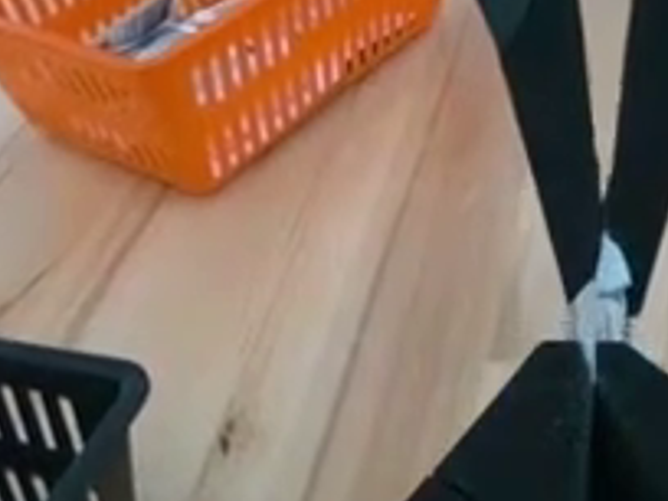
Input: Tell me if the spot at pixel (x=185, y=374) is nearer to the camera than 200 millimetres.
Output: No.
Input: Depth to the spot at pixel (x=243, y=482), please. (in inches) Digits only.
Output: 10.2
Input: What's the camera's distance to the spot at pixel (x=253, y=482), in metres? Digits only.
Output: 0.258
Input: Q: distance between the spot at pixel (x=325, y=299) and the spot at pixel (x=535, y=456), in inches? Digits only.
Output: 8.8
